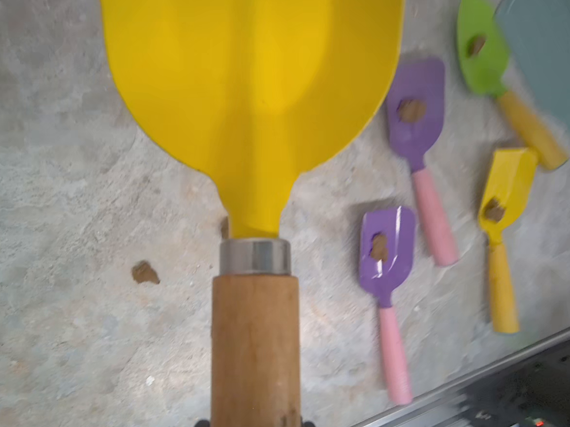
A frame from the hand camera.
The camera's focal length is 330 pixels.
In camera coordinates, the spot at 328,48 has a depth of 9.2cm.
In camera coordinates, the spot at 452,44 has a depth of 39.3cm.
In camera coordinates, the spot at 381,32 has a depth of 9.1cm.
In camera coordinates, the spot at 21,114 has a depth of 25.0cm.
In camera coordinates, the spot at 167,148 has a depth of 8.7cm.
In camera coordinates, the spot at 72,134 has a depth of 26.2cm.
